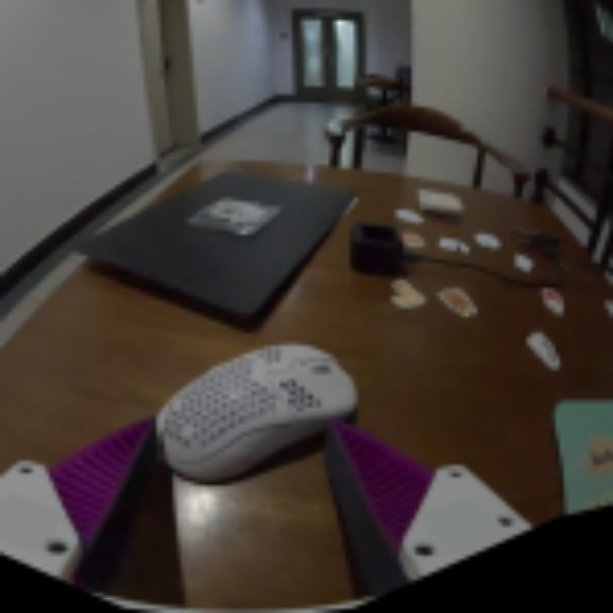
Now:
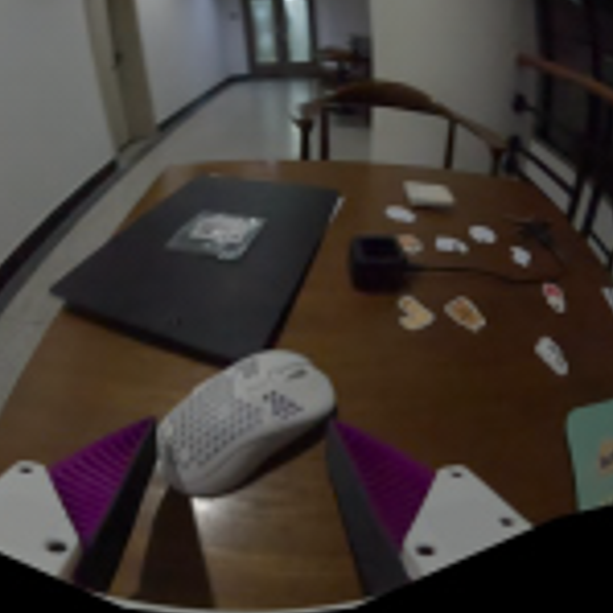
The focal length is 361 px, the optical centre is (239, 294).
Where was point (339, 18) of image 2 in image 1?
[385, 46]
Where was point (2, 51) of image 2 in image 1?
[53, 43]
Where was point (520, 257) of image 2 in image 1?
[523, 263]
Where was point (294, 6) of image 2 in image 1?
[343, 31]
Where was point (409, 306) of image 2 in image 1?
[402, 288]
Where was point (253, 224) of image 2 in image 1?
[269, 210]
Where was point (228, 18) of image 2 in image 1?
[278, 37]
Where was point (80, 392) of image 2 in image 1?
[88, 328]
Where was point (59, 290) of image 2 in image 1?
[82, 248]
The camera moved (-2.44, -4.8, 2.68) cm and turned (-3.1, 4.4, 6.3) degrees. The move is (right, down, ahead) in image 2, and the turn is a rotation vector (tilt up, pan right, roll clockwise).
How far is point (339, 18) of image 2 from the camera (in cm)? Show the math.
In image 1: (385, 46)
Lens distortion: too large to triangulate
Depth by eye ≈ 482.2 cm
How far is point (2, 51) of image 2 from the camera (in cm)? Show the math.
In image 1: (53, 43)
Lens distortion: too large to triangulate
Depth by eye ≈ 119.7 cm
